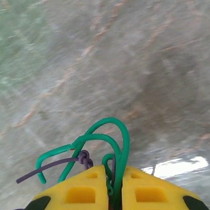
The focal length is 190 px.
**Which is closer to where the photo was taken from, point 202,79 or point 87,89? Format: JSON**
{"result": "point 202,79"}

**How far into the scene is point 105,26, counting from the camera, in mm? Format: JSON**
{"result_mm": 112}

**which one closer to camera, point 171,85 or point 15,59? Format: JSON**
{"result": "point 171,85"}

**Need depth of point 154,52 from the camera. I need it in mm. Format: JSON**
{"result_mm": 106}

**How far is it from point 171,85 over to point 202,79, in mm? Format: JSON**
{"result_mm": 17}

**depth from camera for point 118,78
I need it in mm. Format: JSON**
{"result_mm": 116}

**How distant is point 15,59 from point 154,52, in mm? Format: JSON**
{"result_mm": 98}

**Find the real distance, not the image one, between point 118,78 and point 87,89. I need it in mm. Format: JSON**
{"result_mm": 22}

